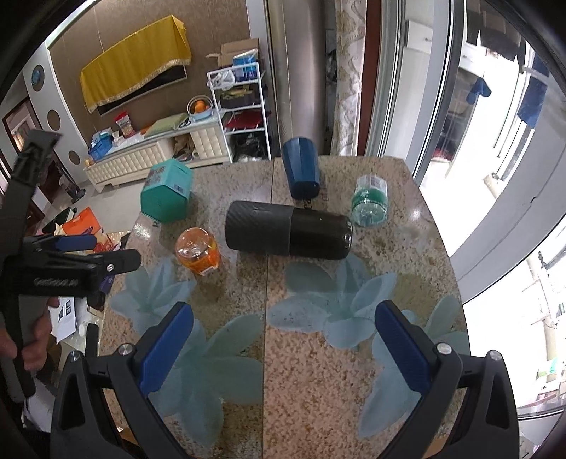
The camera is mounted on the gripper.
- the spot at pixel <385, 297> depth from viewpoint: 0.293 metres
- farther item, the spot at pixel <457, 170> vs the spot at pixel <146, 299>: The spot at pixel <457, 170>
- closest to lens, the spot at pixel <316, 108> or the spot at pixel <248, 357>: The spot at pixel <248, 357>
